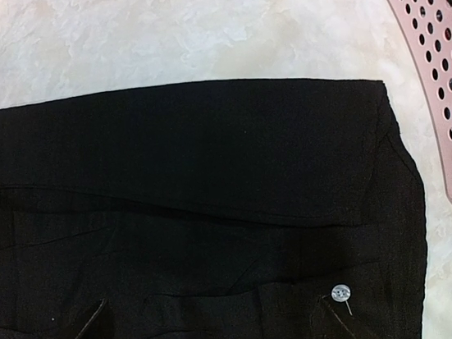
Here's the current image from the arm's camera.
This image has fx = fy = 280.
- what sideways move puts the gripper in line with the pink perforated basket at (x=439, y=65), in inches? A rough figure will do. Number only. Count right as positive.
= +6
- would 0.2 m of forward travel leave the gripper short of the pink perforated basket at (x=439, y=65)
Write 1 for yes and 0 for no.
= 0
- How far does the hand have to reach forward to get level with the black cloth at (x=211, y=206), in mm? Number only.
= 89
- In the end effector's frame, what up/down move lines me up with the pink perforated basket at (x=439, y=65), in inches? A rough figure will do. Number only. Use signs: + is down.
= -4
